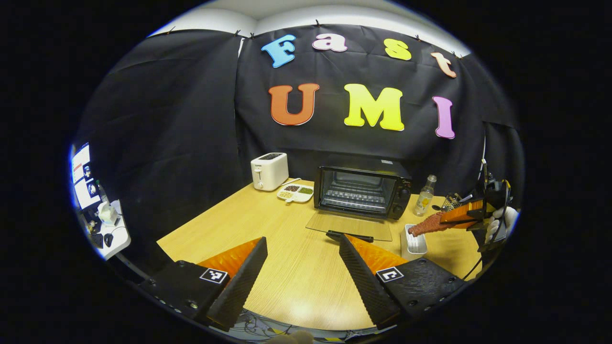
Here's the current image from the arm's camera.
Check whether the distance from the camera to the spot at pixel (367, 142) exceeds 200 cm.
No.
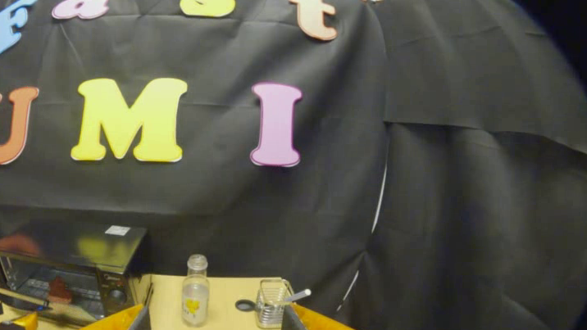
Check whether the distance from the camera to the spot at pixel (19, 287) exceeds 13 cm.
Yes.
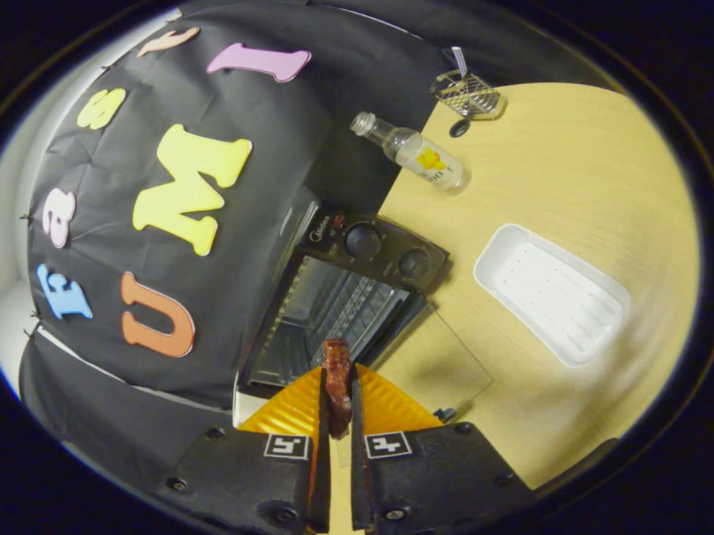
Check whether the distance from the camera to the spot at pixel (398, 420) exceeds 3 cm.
Yes.
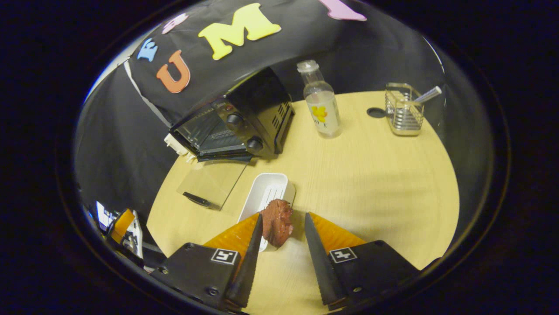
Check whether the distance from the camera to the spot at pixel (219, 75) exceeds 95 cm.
No.
